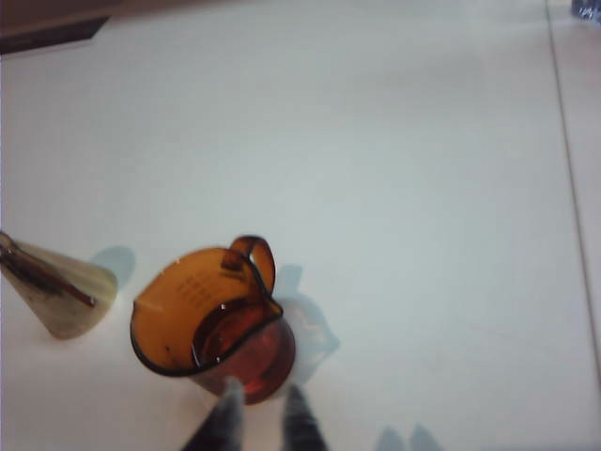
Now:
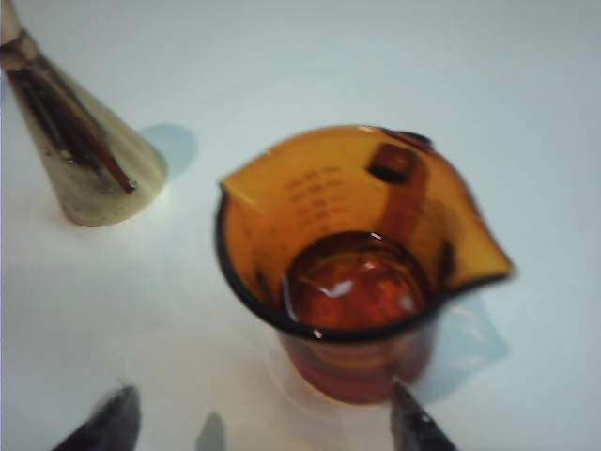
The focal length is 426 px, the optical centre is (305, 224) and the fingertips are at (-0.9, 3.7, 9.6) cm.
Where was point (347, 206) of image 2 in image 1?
[220, 287]
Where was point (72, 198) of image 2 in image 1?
[54, 323]
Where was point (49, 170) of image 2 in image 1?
[34, 310]
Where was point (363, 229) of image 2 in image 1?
[239, 296]
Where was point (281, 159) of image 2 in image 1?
[169, 276]
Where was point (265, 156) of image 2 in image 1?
[160, 276]
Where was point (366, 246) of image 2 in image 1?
[246, 304]
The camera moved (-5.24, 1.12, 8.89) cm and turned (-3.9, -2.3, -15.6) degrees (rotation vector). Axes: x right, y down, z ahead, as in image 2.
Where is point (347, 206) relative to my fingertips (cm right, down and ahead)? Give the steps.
Same point in image 1: (220, 287)
Lens distortion: small
Without the rotation = (220, 287) rotated by (3.9, 2.3, 15.6) degrees = (228, 235)
Shift in x = 228 - 347 = -119 px
Pixels from centre = 228 - 305 = -77 px
Depth = (focal length · move right - pixels from centre · move ahead) / shift = (426 · (-5.24) - (-77) · 8.89) / (-119) = (-2232.24 - (-684.53)) / (-119) = -1547.71 / (-119) = 13.0 cm
Right of the camera = (x - centre x) · depth / focal length = (347 - 305) · 13.0 / 426 = 1.3 cm
Down from the camera = (y - centre y) · depth / focal length = (206 - 224) · 13.0 / 426 = -0.5 cm
Offset = (right, down, depth) - fingertips = (1.3, -0.5, 13.0) - (-0.9, 3.7, 9.6) = (2.2, -4.2, 3.4) cm
Is that point where the fingertips would close? no
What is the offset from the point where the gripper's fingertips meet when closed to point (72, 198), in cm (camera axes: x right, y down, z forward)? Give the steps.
Same point in image 1: (54, 323)
Lens distortion: small
Without the rotation = (54, 323) rotated by (3.9, 2.3, 15.6) degrees = (65, 225)
Shift in y = 225 - 198 = 27 px
Pixels from centre = 225 - 224 = 1 px
Depth = (focal length · move down - pixels from centre · move ahead) / shift = (426 · 1.12 - 1 · 8.89) / 27 = (477.12 - 8.89) / 27 = 468.23 / 27 = 17.3 cm
Right of the camera = (x - centre x) · depth / focal length = (72 - 305) · 17.3 / 426 = -9.5 cm
Down from the camera = (y - centre y) · depth / focal length = (198 - 224) · 17.3 / 426 = -1.1 cm
Offset = (right, down, depth) - fingertips = (-9.5, -1.1, 17.3) - (-0.9, 3.7, 9.6) = (-8.6, -4.8, 7.7) cm
Is that point where the fingertips would close? no
